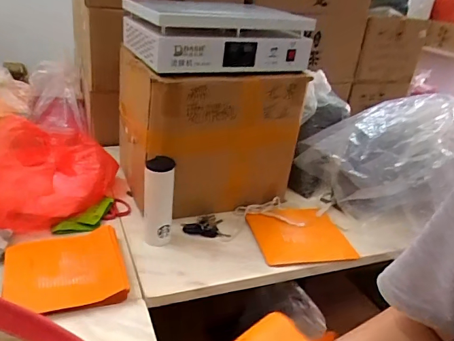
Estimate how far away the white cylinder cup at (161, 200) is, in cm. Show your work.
Edge pixels: (161, 155), (155, 246)
Actual span ≈ 21.7 cm
Span in pixels = √((161 − 155)² + (246 − 155)²) = 91 px
Focal length ≈ 410 px
Depth = focal length × actual span / span in pixels = 410 × 21.7 / 91 = 97.8 cm
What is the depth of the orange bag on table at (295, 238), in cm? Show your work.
Edge pixels: (245, 216), (358, 257)
Actual span ≈ 32.3 cm
Span in pixels = √((358 − 245)² + (257 − 216)²) = 120 px
Depth = focal length × actual span / span in pixels = 410 × 32.3 / 120 = 110.4 cm
